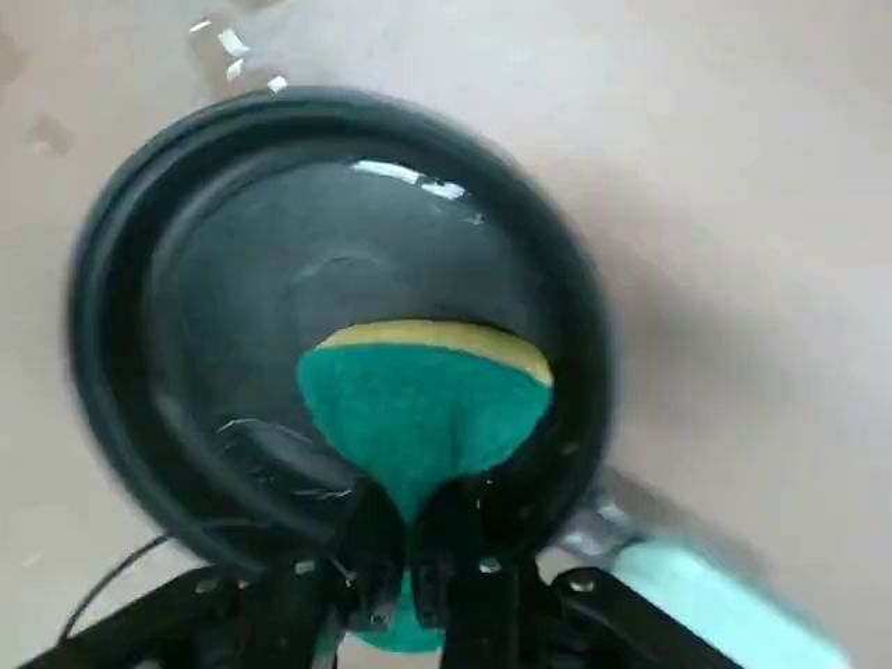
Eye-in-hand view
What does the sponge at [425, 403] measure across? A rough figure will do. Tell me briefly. Close to 6 cm.
